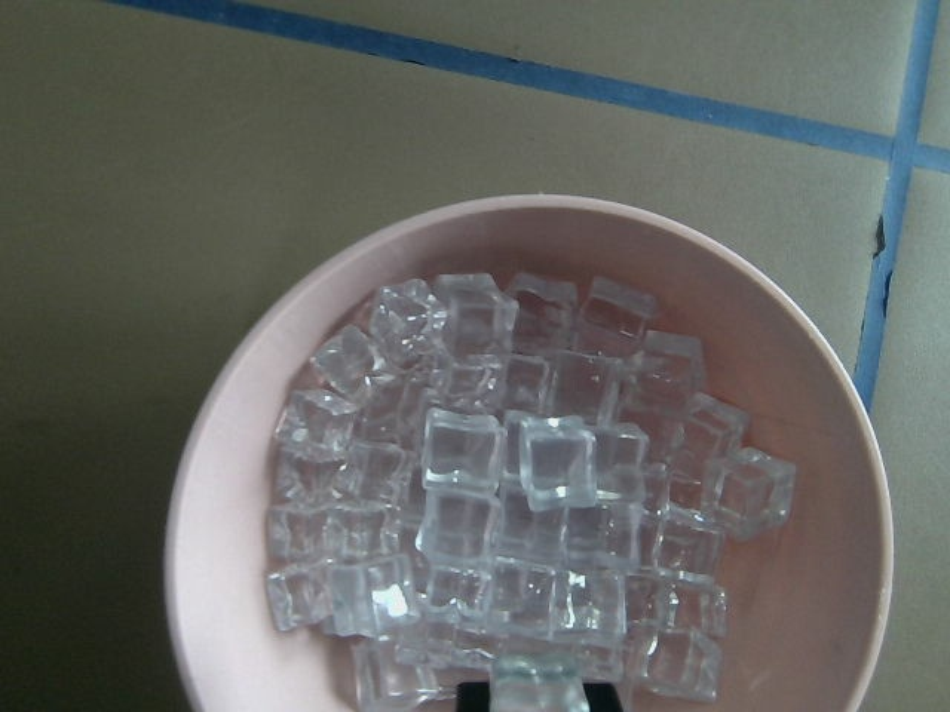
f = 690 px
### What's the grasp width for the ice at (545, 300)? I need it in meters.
0.019

